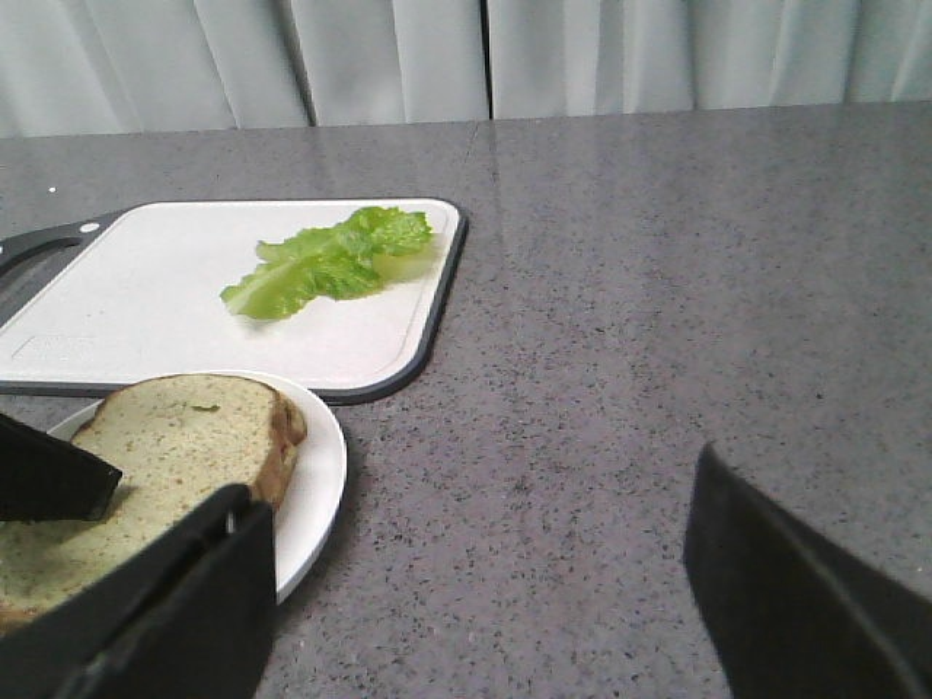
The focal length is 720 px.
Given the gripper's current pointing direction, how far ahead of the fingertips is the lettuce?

Around 388 millimetres.

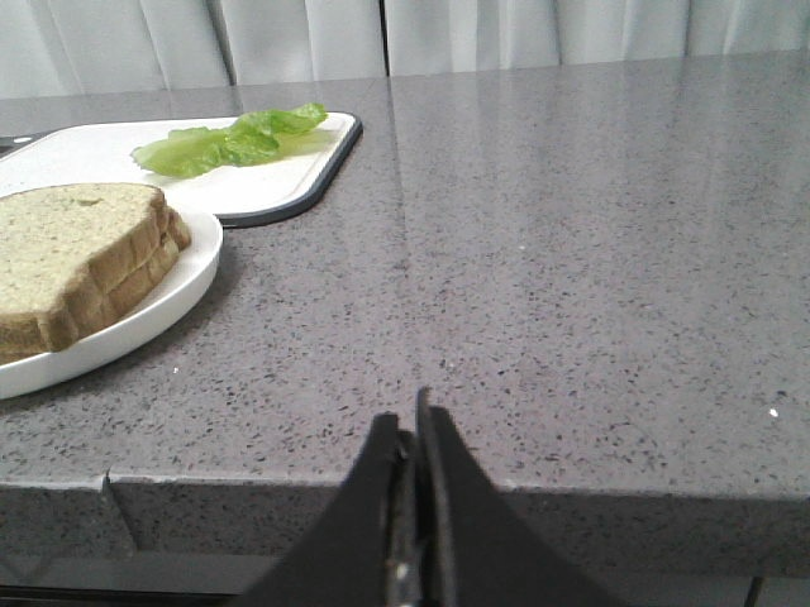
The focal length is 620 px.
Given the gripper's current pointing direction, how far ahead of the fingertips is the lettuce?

Around 373 millimetres.

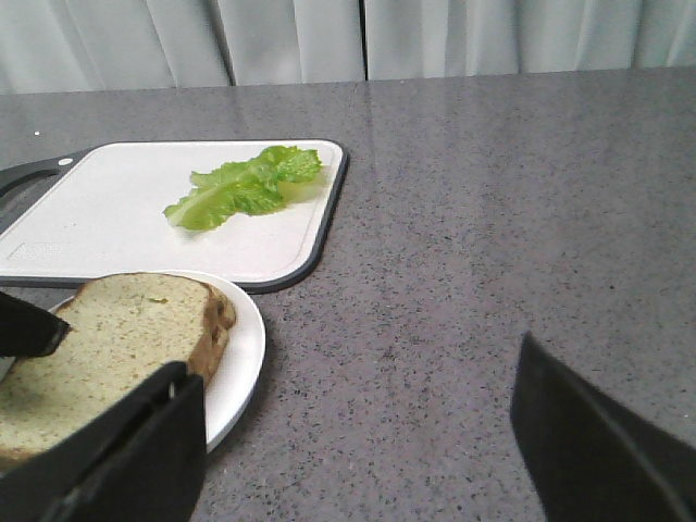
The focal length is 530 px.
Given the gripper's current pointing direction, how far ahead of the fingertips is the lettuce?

Around 393 millimetres.

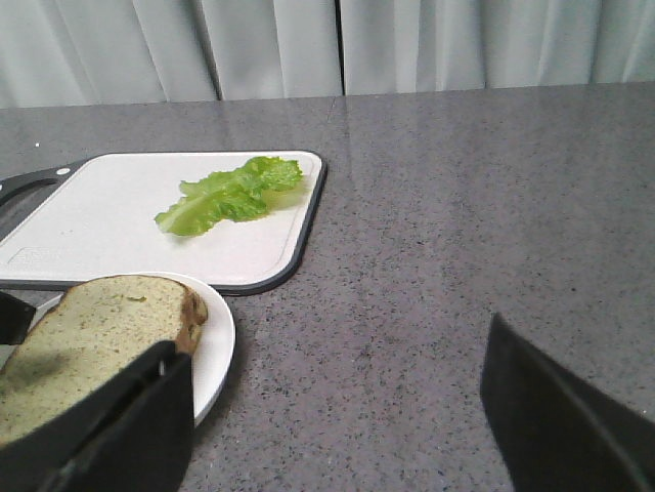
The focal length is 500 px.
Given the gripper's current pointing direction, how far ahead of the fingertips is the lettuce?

Around 394 millimetres.

